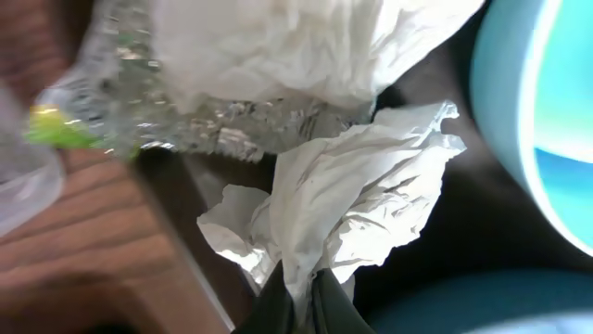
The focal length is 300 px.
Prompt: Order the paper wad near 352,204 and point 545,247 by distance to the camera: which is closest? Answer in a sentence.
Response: In the comparison between the paper wad near 352,204 and point 545,247, the closer to the camera is the paper wad near 352,204.

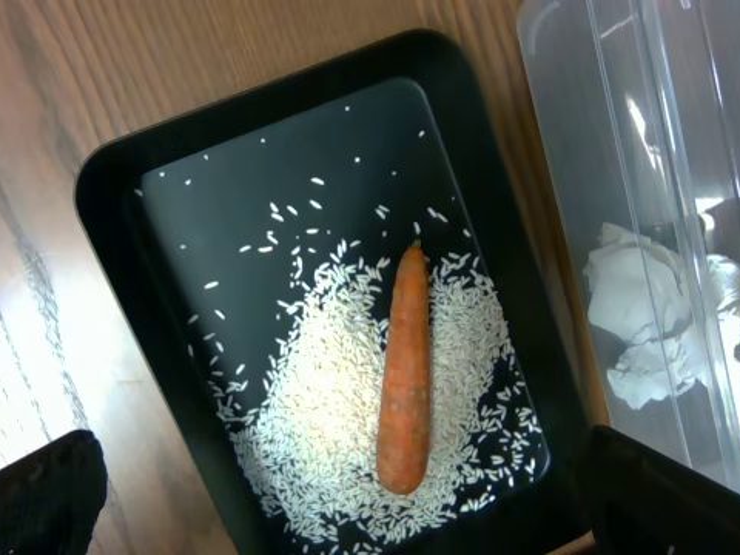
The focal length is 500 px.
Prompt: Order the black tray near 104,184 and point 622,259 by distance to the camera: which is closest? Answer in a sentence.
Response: In the comparison between the black tray near 104,184 and point 622,259, the closer to the camera is the black tray near 104,184.

